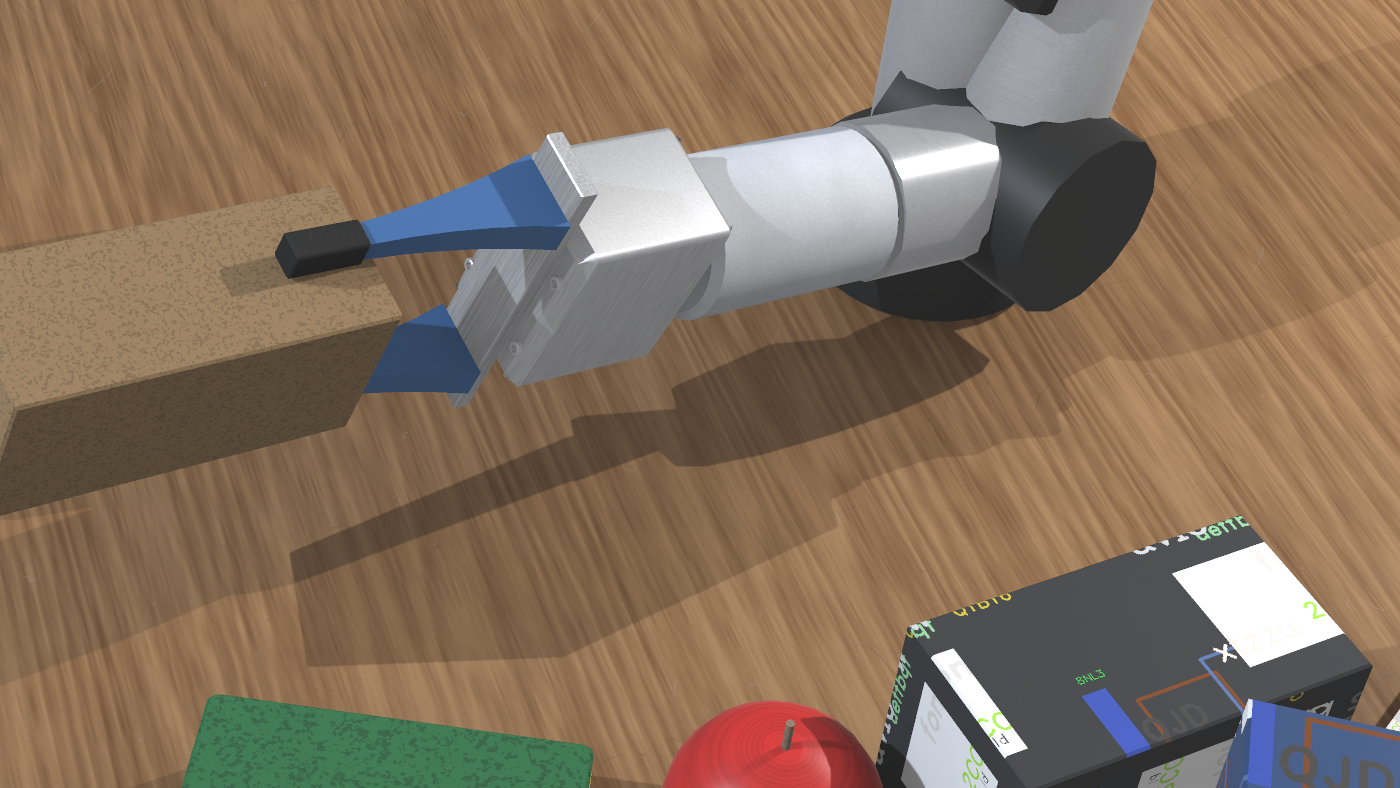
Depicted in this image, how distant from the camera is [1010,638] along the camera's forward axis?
765mm

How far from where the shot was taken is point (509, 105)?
104.4 centimetres

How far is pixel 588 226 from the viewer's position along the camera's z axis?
805 millimetres

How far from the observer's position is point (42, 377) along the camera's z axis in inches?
27.83

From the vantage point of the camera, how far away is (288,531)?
0.87m

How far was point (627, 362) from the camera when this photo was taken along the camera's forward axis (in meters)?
0.95

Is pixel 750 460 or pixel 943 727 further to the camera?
pixel 750 460

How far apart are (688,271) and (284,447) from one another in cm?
15.6

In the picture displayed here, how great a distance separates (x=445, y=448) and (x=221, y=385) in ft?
0.56

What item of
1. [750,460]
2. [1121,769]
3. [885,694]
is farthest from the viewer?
[750,460]

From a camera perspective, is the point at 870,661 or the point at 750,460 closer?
the point at 870,661

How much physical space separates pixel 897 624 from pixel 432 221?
0.683 ft

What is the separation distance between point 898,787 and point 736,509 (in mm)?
136

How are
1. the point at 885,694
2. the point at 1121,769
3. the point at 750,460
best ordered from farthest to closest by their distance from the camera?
the point at 750,460 > the point at 885,694 > the point at 1121,769

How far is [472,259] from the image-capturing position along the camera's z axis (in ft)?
2.77

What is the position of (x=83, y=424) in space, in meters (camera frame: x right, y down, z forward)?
(-0.162, 0.008, 0.723)

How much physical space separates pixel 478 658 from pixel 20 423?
187mm

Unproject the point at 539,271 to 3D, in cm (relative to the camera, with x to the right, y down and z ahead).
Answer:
(-4.7, -3.6, 80.8)

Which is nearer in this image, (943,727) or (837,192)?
(943,727)

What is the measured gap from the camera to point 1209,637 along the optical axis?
0.77 m

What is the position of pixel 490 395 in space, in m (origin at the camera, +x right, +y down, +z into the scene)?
(-0.071, 0.001, 0.927)

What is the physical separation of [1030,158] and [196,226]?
0.961 feet

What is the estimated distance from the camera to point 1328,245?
1.03 meters
